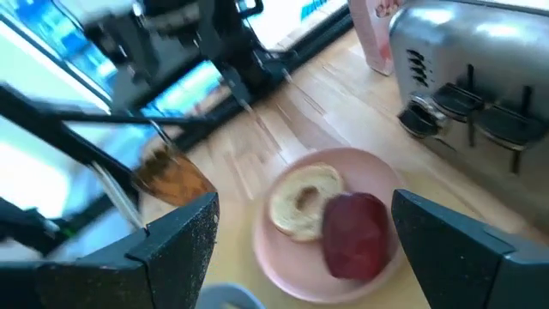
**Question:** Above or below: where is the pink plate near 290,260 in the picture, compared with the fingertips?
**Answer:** In the picture, the pink plate near 290,260 is below the fingertips.

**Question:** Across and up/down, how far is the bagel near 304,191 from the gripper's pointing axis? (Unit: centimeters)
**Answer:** It's 2.2 centimeters right and 12.1 centimeters down in the gripper's frame.

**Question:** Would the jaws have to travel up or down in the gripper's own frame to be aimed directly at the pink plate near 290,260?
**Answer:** Move the gripper down.

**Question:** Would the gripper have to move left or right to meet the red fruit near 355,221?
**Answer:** For the red fruit near 355,221, it's right.

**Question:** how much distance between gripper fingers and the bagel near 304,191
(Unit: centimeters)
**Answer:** 26.9 centimeters.

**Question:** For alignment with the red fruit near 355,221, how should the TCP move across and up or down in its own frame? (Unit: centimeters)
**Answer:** It's 6.1 centimeters right and 9.4 centimeters down.

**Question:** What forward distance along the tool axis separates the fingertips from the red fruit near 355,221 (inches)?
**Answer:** Looks like 5.0 inches.

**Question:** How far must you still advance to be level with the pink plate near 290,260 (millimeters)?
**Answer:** 176 millimeters ahead.

